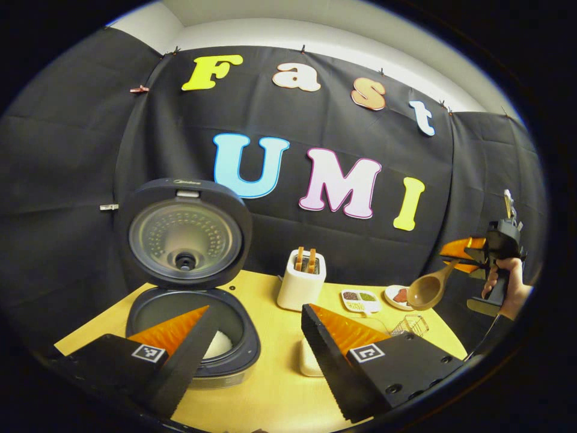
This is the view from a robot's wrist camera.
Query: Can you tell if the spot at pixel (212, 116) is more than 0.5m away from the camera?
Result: Yes
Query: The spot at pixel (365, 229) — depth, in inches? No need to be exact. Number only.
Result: 33
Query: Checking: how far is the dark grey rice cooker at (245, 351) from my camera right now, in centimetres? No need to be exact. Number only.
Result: 22
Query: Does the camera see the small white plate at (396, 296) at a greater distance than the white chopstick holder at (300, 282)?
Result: Yes
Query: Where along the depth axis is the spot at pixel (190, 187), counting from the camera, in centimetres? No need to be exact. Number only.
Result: 23
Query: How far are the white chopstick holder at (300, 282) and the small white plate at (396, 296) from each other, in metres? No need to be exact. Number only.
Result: 0.48
